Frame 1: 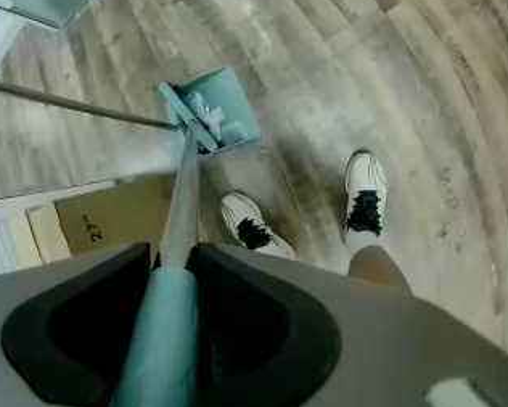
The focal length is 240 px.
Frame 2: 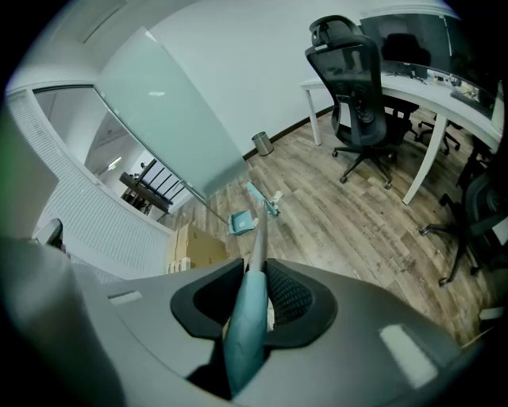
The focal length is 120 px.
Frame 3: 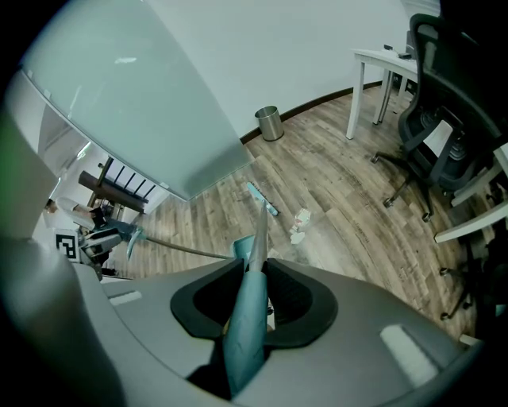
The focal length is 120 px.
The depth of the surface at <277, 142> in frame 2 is 1829 mm.
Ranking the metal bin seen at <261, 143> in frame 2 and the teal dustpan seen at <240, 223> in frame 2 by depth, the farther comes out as the metal bin.
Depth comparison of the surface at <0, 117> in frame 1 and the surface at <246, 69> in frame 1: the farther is the surface at <0, 117> in frame 1.
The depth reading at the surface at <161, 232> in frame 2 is 830 mm.
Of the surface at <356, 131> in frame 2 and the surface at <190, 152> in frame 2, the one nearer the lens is the surface at <356, 131> in frame 2.
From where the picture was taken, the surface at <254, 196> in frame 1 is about 755 mm away.
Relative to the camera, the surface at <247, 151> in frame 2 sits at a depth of 1865 mm.
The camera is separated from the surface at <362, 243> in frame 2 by 607 mm.
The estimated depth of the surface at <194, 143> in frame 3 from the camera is 835 mm.
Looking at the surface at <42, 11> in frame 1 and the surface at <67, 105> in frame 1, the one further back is the surface at <42, 11> in frame 1.
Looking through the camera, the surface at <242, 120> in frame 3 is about 1122 mm away.
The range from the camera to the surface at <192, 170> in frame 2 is 1486 mm.
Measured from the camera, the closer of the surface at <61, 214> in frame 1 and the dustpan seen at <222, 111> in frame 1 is the surface at <61, 214> in frame 1.
